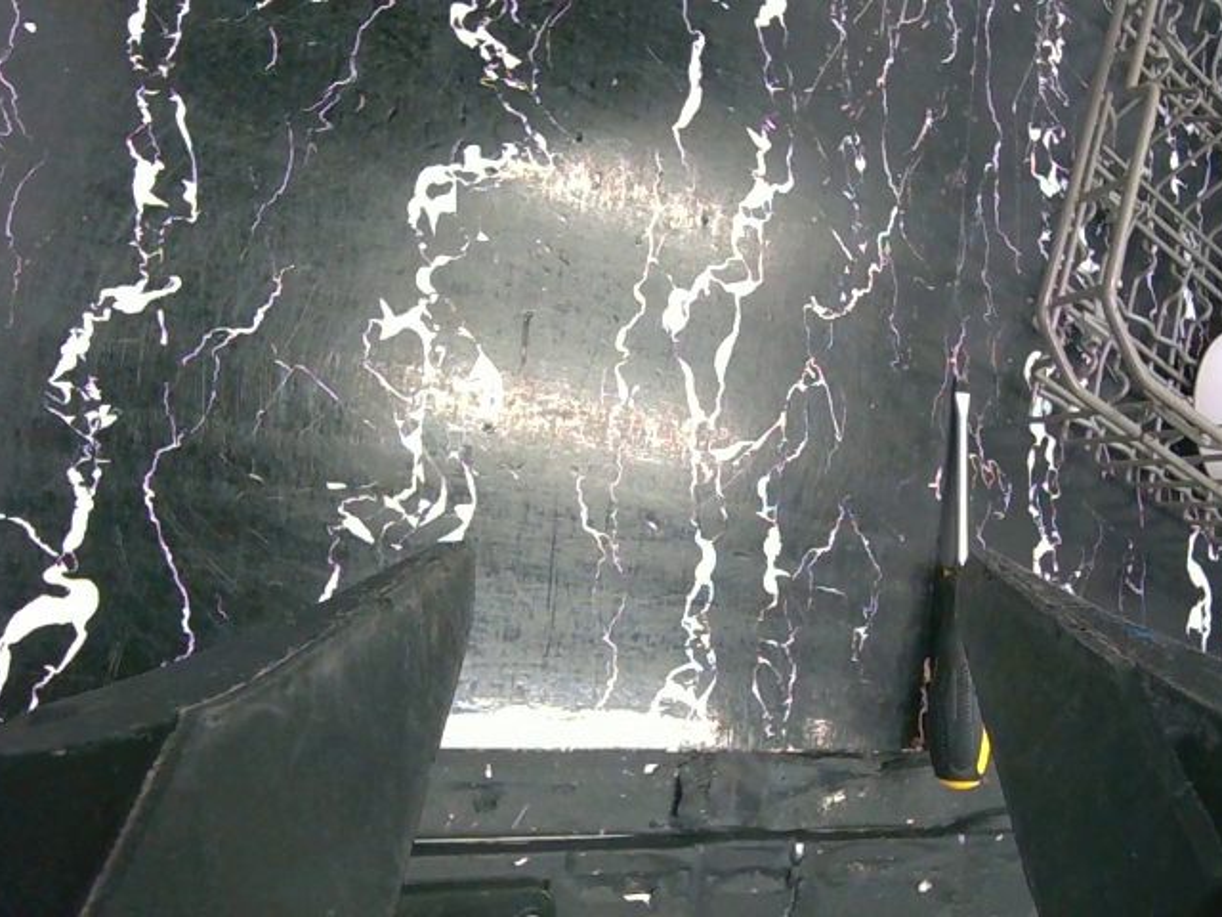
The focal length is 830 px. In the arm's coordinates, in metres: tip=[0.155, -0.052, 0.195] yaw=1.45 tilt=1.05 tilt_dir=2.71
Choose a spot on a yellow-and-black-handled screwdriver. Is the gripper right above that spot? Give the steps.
Yellow-and-black-handled screwdriver: at (957, 736)
Where the gripper would land: (486, 551)
Error right in the picture ≈ 0.211 m
Error up in the picture ≈ -0.085 m
Picture right, in the arm's axes = (cos(yaw), sin(yaw)) = (cos(1.45), sin(1.45)) = (0.121, 0.993)
Picture up, in the arm's axes = (-sin(yaw), cos(yaw)) = (-0.993, 0.121)
Move = error right · picture right + error up · picture up = 0.211 · (0.121, 0.993) + (-0.085) · (-0.993, 0.121) = (0.110, 0.199) m
New position = tip + move = (0.155, -0.052) + (0.110, 0.199) = (0.265, 0.147) m
Length of the move = √(0.110² + 0.199²) = 0.227 m
Lined up (within 0.02 m)? 0.227 ≥ 0.02, so no
